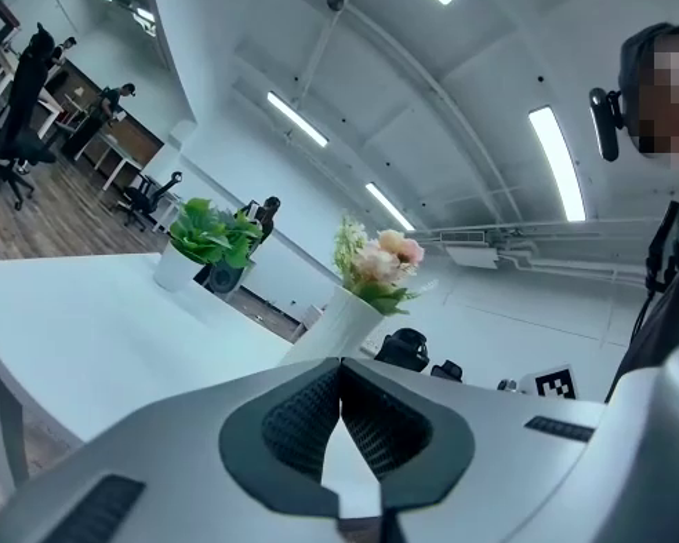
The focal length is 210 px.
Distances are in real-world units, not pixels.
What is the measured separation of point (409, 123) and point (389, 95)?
47.2cm

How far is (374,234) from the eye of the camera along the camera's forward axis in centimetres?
490.6

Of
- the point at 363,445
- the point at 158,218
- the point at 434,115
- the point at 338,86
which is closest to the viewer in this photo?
the point at 363,445

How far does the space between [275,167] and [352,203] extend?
188.4 cm

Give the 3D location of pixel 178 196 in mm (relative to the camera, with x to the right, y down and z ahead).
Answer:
(-3132, -1411, 3278)

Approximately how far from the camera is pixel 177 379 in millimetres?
236

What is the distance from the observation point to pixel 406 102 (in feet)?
7.121

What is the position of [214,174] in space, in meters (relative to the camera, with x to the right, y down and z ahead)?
(-2.502, -1.910, 3.508)

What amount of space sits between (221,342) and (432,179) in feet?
12.198

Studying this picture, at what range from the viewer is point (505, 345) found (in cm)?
253.1

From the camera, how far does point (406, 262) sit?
279mm

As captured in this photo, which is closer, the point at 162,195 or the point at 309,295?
the point at 162,195

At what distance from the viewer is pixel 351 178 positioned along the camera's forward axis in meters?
4.165

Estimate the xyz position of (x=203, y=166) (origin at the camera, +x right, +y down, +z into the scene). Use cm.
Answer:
(-273.2, -207.6, 340.4)

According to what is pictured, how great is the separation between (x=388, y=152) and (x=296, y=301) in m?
3.482

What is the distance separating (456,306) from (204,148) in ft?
18.971

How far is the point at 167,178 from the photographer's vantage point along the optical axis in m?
3.187

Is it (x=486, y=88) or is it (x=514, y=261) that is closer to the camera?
(x=486, y=88)

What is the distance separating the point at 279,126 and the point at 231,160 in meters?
1.220

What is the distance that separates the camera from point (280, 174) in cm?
396.8

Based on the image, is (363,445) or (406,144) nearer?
(363,445)

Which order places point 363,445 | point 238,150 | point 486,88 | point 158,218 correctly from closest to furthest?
point 363,445 → point 486,88 → point 158,218 → point 238,150

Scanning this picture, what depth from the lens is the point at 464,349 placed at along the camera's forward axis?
9.816ft
